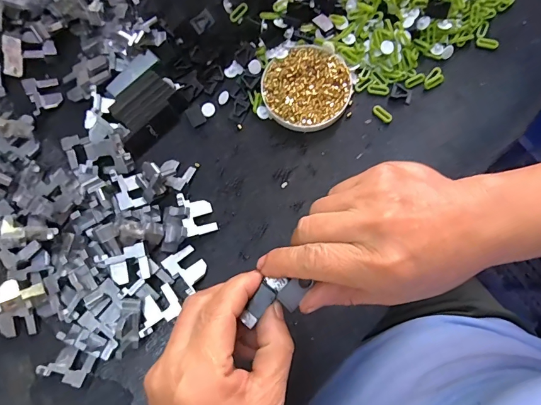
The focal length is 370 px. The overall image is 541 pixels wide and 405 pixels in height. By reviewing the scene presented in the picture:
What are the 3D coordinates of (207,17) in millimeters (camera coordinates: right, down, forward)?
(-55, -163, 336)

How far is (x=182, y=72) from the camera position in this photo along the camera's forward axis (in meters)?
0.339

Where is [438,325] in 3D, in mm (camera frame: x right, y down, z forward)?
(160, 118, 347)

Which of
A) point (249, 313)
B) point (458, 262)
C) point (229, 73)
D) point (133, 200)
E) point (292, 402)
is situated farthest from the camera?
point (229, 73)

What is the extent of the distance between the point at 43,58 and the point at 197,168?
0.175 meters

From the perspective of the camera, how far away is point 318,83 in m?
0.320

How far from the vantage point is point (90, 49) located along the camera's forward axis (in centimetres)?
34.5

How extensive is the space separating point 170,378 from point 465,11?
0.363m

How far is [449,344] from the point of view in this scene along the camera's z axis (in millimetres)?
320

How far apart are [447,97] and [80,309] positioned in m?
0.351

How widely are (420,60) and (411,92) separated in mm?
34

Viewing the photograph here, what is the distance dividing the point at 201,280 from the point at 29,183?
0.166m

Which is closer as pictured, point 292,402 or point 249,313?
point 249,313

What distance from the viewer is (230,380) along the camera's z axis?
6.89 inches

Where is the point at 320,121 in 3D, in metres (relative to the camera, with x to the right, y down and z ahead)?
(0.043, -0.068, 0.316)

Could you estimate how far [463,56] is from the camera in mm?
332

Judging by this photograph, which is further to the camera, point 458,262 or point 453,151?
point 453,151

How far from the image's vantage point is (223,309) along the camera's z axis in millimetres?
188

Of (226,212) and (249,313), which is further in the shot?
(226,212)

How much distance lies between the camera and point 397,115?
1.055 feet

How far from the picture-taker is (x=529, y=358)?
11.62 inches

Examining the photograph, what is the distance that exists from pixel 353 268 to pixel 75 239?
0.231 metres

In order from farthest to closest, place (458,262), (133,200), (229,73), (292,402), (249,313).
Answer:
(229,73) → (133,200) → (292,402) → (249,313) → (458,262)
